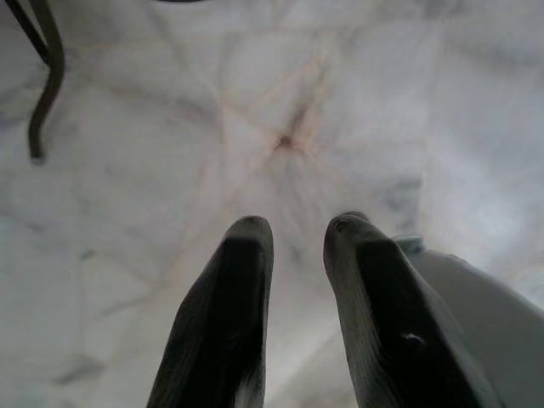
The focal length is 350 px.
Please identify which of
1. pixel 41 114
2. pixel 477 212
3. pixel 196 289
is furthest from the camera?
pixel 41 114

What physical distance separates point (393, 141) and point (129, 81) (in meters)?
0.623

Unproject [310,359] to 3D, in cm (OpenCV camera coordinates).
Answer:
(6.0, 28.1, 64.9)

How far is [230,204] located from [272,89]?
245 mm

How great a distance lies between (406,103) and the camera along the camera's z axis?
65.9 centimetres

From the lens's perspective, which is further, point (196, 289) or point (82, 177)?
point (82, 177)

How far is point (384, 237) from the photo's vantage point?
0.256ft

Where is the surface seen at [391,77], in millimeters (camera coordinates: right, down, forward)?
(218, -255, 666)

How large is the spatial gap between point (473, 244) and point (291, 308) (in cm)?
35.5

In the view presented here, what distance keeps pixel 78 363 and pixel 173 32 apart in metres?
0.803

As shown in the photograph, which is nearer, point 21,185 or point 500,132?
point 500,132

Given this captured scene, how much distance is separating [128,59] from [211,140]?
331 millimetres

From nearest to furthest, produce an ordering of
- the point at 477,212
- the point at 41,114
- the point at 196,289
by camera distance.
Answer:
the point at 196,289 < the point at 477,212 < the point at 41,114

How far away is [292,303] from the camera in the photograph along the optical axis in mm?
655

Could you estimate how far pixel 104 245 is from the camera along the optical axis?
0.802 m

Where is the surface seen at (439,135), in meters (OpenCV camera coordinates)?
(0.302, -0.140, 0.650)

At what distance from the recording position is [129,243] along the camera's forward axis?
2.573 ft

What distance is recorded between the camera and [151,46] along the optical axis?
81.1cm

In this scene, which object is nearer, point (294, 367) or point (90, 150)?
point (294, 367)

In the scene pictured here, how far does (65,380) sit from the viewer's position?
0.802 meters

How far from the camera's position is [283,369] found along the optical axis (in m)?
0.654

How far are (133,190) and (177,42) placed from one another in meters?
0.360

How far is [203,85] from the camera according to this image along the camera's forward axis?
74.1 centimetres
